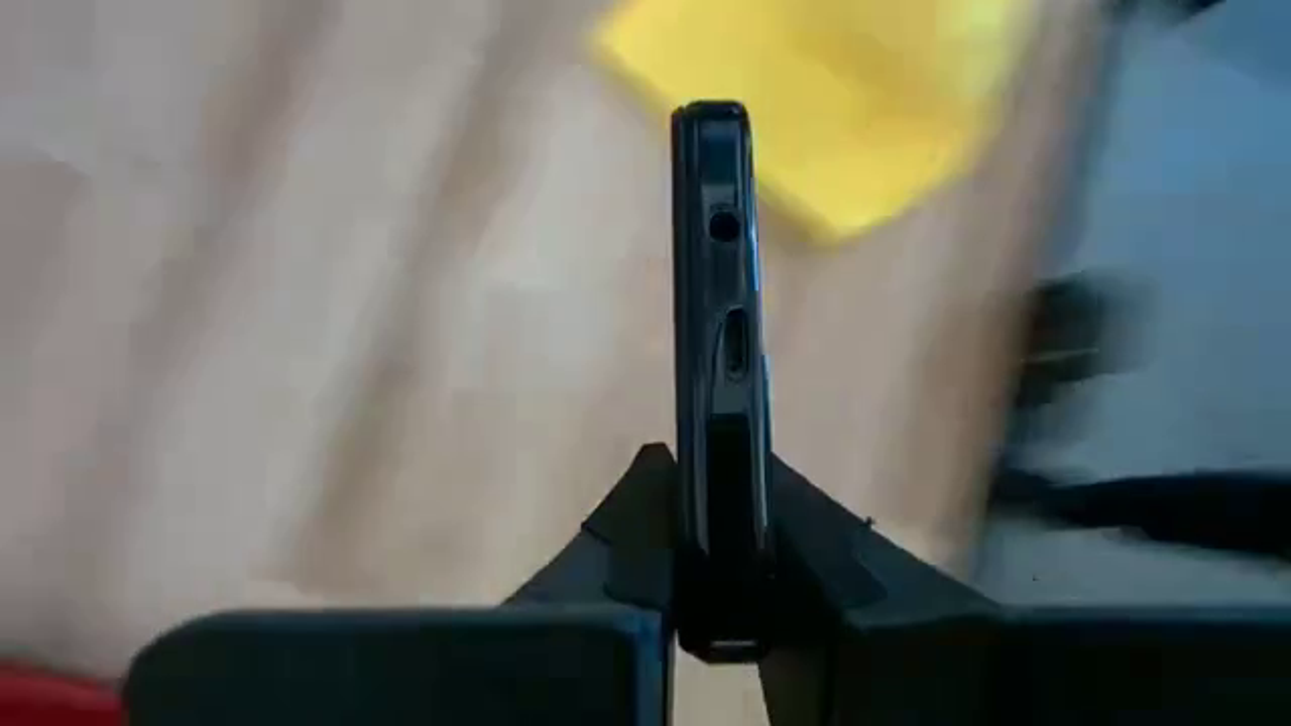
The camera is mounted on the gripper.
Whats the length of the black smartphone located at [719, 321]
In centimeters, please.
About 7.0 cm, I think.

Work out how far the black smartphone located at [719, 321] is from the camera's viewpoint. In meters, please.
0.080 m.

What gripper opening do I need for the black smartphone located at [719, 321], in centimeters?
Somewhere near 1.1 cm.

